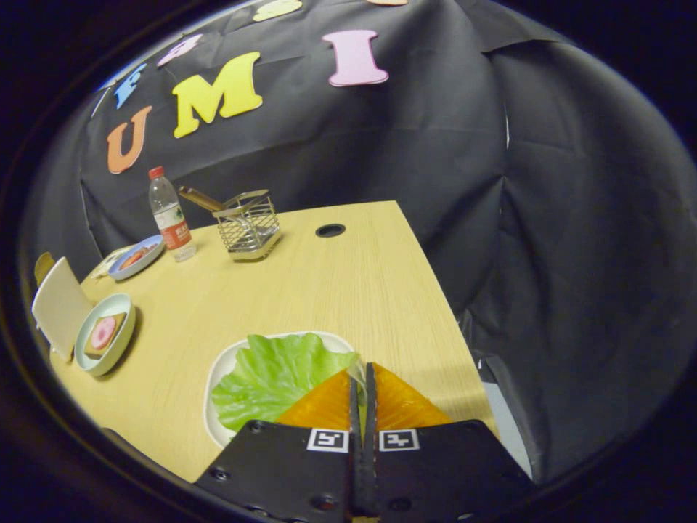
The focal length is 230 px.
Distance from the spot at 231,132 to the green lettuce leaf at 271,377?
30.2 in.
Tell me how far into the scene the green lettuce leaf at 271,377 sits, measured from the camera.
5.8 in.
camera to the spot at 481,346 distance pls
30.0 in.
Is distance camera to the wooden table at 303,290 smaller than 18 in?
Yes.
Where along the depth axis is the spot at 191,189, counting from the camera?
10.2 in.
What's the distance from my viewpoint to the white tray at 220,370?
6.5 in.
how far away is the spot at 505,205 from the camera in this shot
22.4 in.
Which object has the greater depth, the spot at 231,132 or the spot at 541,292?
The spot at 231,132.
